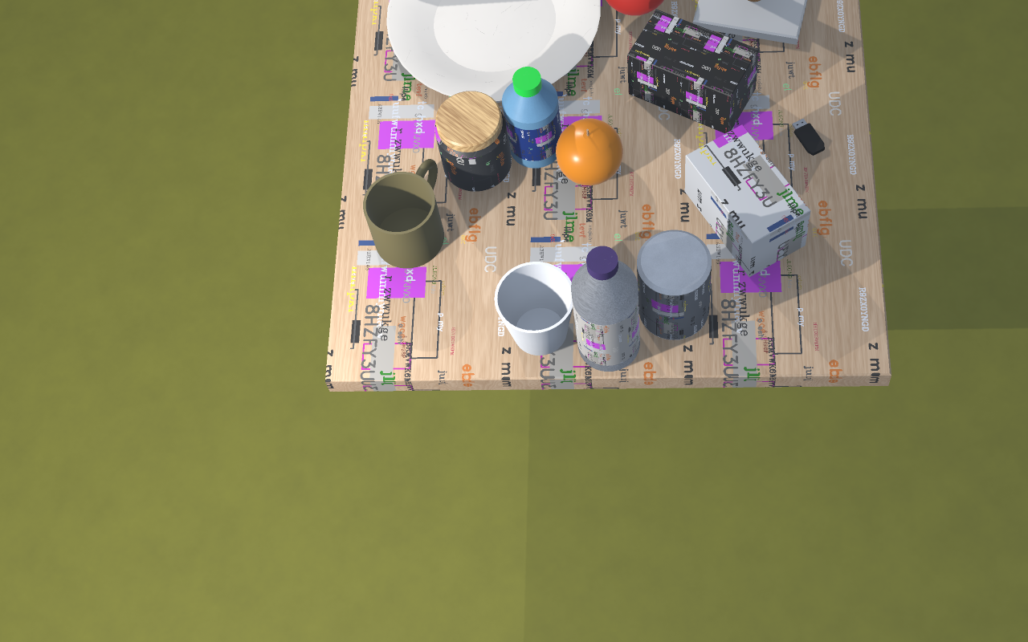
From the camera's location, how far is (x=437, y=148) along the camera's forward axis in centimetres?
177.5

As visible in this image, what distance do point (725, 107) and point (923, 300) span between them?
2.854 feet

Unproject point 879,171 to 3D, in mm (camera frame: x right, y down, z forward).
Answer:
(593, -243, 2554)

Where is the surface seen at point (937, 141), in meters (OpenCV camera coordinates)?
(0.691, -0.293, 2.569)

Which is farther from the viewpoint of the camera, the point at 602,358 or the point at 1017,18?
the point at 1017,18

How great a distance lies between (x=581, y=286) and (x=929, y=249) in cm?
113.6

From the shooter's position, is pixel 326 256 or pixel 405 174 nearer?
pixel 405 174

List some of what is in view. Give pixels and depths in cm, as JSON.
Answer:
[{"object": "cup", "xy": [536, 306], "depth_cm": 166.7}, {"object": "can", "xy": [674, 284], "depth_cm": 155.0}]

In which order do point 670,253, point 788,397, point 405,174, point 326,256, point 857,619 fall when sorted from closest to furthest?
1. point 670,253
2. point 405,174
3. point 857,619
4. point 788,397
5. point 326,256

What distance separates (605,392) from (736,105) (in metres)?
0.788

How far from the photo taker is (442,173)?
1760 mm

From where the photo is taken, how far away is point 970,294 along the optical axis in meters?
2.443

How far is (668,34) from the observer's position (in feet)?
5.657

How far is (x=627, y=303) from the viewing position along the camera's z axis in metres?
1.521

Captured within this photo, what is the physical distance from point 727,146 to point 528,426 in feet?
2.805

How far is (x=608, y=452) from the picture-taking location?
238.1cm

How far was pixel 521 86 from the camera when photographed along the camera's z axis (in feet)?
5.400

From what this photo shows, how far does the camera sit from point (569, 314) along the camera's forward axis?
62.38 inches
